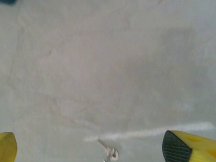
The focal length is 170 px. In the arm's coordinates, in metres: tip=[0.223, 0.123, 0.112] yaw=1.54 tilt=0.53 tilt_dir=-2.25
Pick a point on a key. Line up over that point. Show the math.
Key: pixel (109, 154)
Spot straight below the gripper: (130, 93)
Error right in the image ~ -0.025 m
Error up in the image ~ -0.078 m
Image right, in the arm's axes = (cos(yaw), sin(yaw)) = (cos(1.54), sin(1.54)) = (0.031, 1.000)
Image up, in the arm's axes = (-sin(yaw), cos(yaw)) = (-1.000, 0.031)
Move = error right * image right + error up * image up = -0.025 * (0.031, 1.000) + (-0.078) * (-1.000, 0.031) = (0.077, -0.027) m
Goal = tip + move = (0.223, 0.123) + (0.077, -0.027) = (0.300, 0.096) m
Length of the move = sqrt(0.077**2 + (-0.027)**2) = 0.082 m
Lined up before moving (within 0.02 m)? 0.082 >= 0.02, so no
